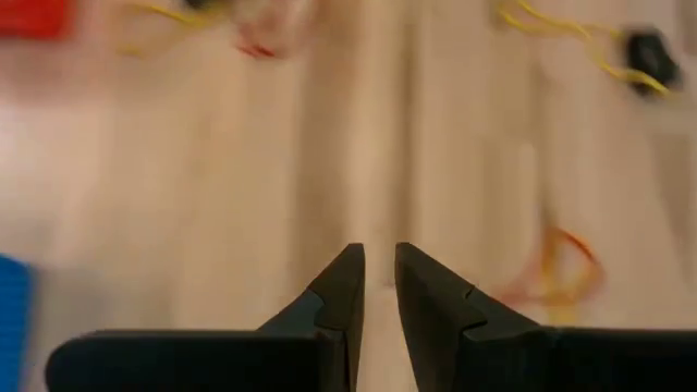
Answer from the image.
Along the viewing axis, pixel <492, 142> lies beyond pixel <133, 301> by 39 millimeters.
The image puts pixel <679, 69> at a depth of 259 millimeters.
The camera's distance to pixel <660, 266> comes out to 246 millimeters.
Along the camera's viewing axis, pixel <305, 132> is 253 millimeters out.
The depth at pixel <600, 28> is 288 millimeters.
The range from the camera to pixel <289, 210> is 239 millimeters.
